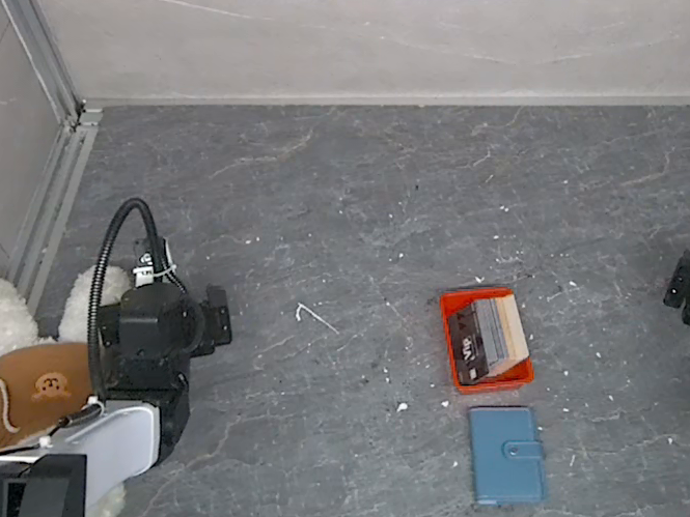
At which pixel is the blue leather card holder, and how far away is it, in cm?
(511, 462), 85.5 cm
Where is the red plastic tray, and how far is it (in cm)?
(453, 303), 95.9 cm
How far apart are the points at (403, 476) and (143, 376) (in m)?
0.33
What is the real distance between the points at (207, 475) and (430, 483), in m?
0.25
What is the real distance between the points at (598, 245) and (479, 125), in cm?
27.3
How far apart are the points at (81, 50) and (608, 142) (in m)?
0.84
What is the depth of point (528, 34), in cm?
117.2
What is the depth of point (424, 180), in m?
1.14
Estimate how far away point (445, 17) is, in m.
1.15
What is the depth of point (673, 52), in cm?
119.7
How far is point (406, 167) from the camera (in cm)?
115.1
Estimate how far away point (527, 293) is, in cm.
100.9
